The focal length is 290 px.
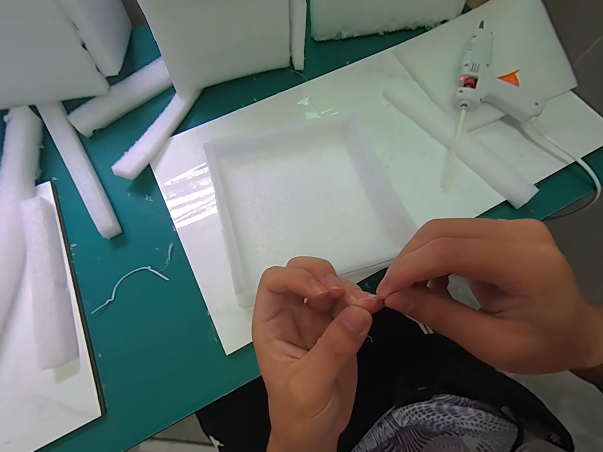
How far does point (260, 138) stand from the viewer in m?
0.366

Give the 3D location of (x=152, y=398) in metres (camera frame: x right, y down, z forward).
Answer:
(-0.156, 0.181, 0.302)

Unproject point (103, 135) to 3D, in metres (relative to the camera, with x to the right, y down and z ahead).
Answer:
(-0.296, -0.136, 0.431)

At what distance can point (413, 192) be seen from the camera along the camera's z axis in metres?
0.372

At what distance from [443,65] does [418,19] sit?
13.2 cm

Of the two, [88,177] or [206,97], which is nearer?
[88,177]

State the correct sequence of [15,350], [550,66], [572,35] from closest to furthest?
[15,350], [550,66], [572,35]

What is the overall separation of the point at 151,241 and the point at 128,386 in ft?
0.521

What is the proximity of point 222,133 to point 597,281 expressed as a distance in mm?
1187

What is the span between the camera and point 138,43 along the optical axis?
472mm

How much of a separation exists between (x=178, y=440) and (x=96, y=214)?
939 mm

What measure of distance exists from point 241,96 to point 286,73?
7.9 cm

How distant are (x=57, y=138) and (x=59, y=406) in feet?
1.086

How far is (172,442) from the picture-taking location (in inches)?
36.47

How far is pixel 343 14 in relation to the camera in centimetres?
46.2

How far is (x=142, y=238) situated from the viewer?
0.361 metres

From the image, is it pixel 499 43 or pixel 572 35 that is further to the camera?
pixel 572 35

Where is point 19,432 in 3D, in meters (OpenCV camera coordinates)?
(-0.275, 0.201, 0.280)

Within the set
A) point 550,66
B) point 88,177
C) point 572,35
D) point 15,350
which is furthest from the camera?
point 572,35

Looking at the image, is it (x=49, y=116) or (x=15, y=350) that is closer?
(x=15, y=350)

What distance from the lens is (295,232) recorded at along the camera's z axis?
334 mm

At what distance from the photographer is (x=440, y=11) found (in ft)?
1.603

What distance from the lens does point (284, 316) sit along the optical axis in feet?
0.620
